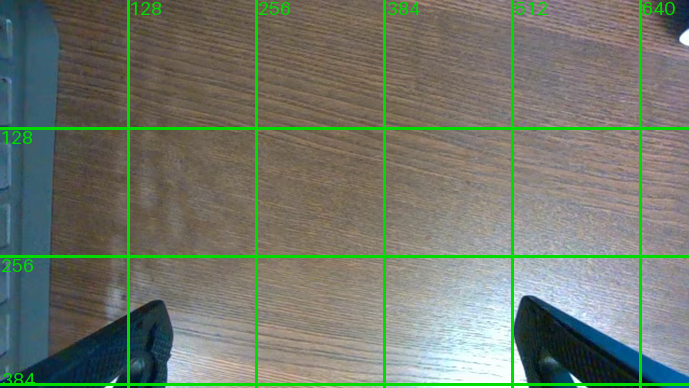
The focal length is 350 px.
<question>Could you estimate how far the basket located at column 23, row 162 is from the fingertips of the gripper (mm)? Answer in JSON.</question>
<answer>{"result_mm": 252}</answer>
